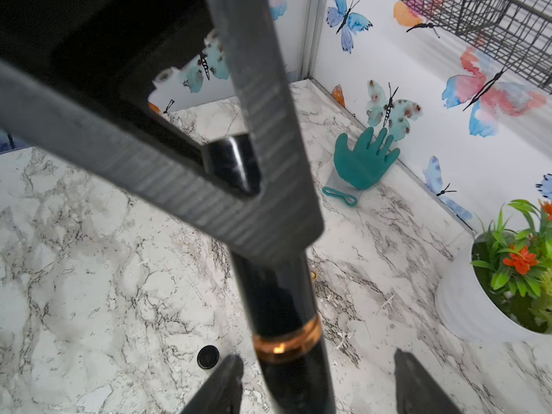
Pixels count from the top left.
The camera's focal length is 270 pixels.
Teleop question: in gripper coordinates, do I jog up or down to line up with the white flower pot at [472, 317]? It's down.
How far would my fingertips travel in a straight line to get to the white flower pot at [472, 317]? Close to 0.308 m.
